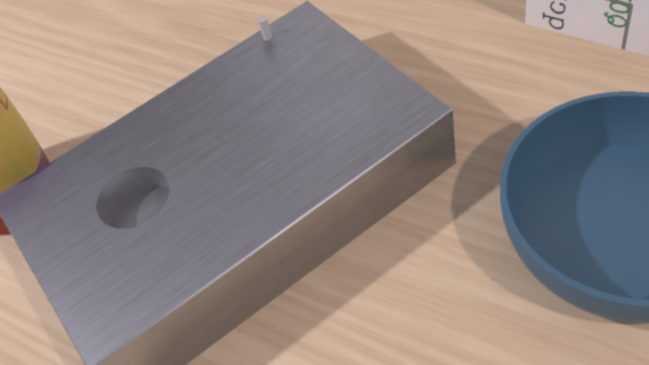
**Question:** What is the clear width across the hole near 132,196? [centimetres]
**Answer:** roughly 3.0 centimetres

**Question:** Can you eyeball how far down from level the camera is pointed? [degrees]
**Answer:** roughly 51 deg

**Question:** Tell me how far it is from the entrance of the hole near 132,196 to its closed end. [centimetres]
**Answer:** roughly 1.3 centimetres

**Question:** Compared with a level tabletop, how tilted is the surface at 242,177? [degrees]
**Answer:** roughly 0 deg

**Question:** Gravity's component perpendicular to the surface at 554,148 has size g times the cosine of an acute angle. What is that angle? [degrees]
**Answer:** roughly 67 deg

